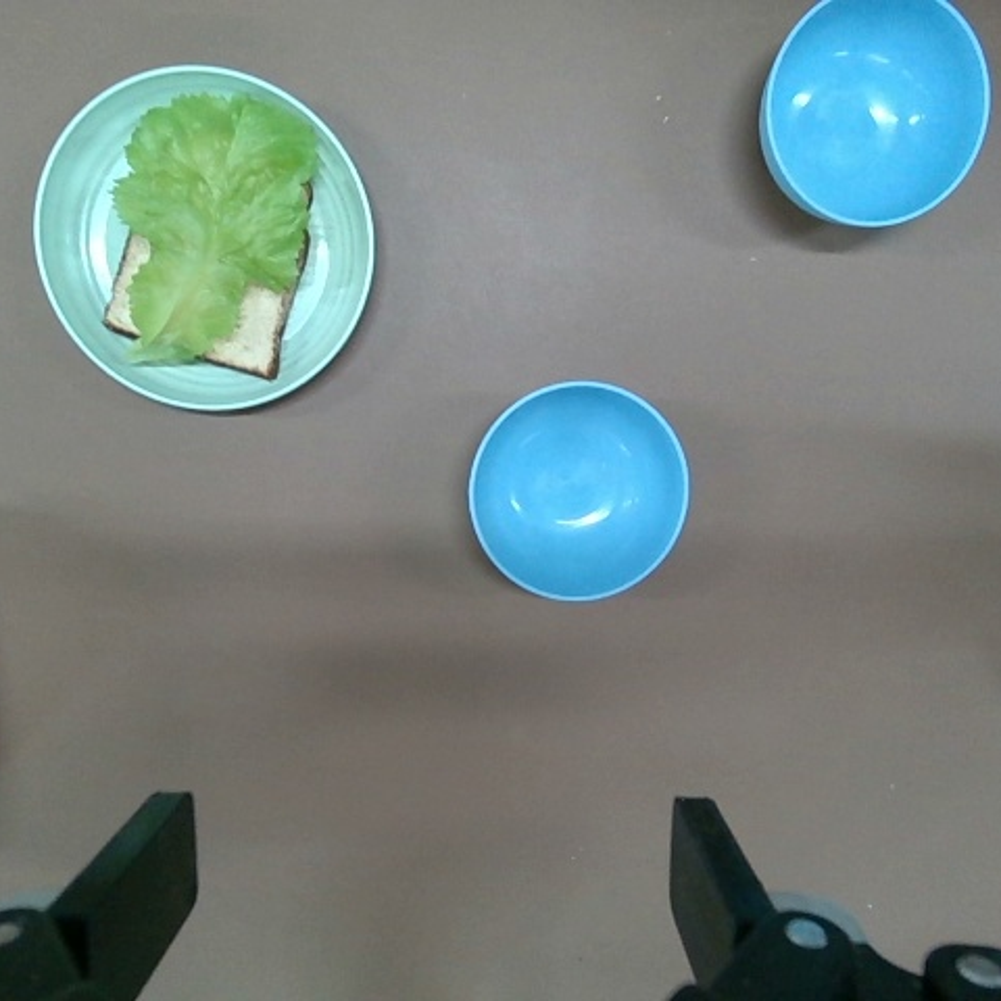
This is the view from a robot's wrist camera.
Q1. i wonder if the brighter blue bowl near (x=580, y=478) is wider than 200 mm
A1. Nope

